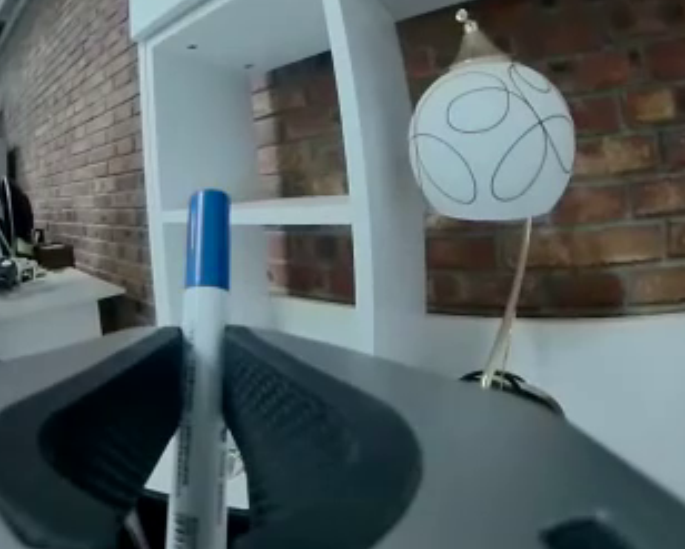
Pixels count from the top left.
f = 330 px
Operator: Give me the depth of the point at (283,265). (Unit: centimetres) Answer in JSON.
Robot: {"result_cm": 69.3}
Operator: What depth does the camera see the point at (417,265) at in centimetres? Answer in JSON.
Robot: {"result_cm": 44.2}
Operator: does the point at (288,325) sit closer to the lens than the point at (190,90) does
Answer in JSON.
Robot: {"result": false}
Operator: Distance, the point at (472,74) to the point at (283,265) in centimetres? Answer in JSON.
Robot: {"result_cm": 53.1}
